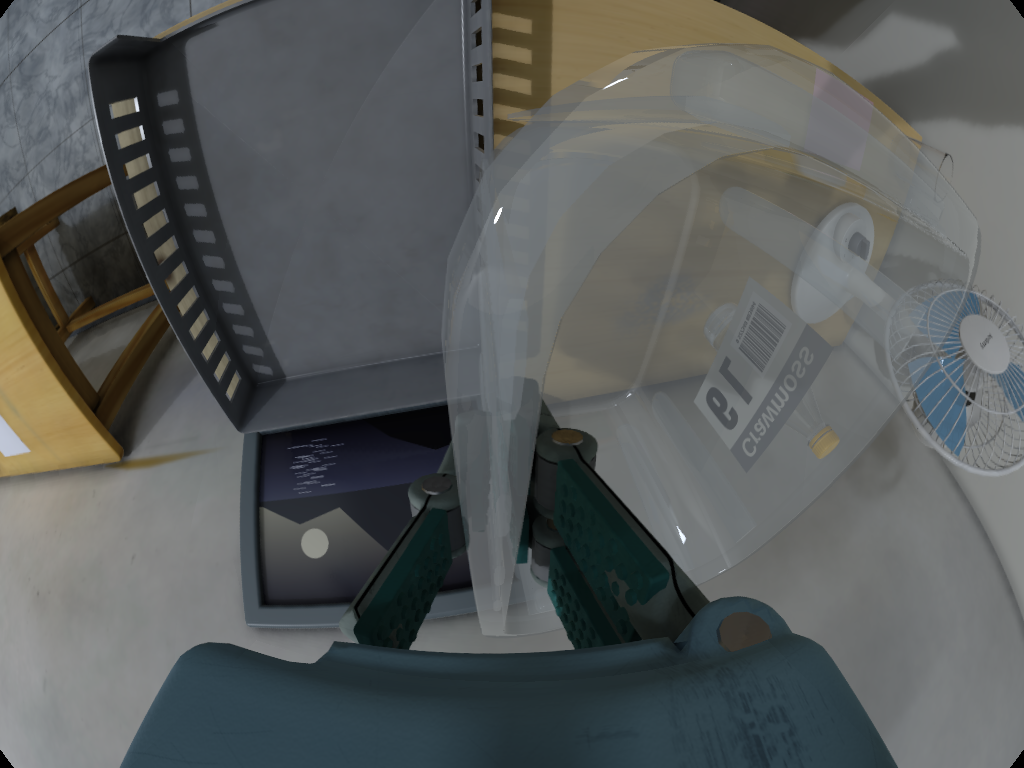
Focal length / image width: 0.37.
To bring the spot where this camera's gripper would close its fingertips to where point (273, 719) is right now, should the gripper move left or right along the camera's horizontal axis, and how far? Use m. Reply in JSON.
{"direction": "left", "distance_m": 0.018}

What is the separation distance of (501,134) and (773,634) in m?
0.303

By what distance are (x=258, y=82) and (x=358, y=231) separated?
14.6 cm

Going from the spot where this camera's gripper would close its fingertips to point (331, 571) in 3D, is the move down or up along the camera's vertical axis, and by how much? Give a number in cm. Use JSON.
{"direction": "down", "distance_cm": 14.7}

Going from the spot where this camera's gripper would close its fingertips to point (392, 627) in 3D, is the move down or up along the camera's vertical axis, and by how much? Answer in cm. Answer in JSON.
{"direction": "down", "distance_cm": 2.0}

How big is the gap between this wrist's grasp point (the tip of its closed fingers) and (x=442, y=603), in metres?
0.227

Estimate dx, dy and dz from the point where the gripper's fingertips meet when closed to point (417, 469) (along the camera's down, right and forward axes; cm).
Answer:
(5.8, -8.6, 22.1)

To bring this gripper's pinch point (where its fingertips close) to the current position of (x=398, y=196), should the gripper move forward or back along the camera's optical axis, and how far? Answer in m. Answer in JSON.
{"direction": "forward", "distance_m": 0.124}

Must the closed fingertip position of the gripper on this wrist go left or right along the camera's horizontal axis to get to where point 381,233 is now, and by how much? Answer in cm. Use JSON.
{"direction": "left", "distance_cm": 9.8}

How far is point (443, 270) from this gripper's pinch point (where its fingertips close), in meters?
0.220

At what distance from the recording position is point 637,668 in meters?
0.033

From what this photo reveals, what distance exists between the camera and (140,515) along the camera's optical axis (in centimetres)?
31.4

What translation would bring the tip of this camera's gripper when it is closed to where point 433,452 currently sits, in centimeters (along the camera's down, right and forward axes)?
(4.3, -7.2, 23.1)

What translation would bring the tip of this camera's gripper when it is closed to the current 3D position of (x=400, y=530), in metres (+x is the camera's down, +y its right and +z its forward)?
(0.109, -0.097, 0.189)

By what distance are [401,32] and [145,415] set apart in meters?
0.692

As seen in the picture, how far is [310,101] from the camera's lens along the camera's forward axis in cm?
18.3

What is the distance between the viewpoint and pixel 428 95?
204mm

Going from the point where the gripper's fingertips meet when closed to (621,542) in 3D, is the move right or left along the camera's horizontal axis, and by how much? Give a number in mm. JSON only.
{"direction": "right", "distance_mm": 22}

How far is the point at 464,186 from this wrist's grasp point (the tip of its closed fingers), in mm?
220

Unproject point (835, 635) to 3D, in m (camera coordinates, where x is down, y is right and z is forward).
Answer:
(0.261, 0.336, 0.227)
